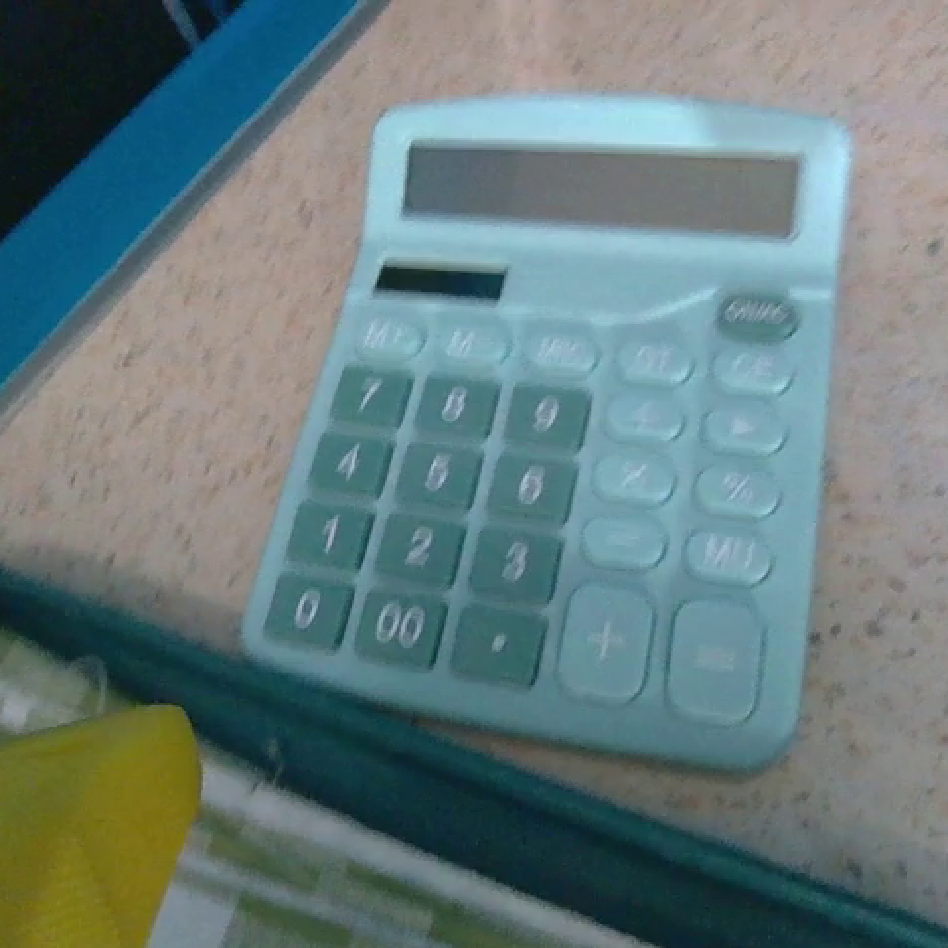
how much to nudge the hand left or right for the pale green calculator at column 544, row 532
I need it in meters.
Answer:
left 0.007 metres
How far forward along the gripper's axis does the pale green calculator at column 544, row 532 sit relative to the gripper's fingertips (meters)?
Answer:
0.072 metres
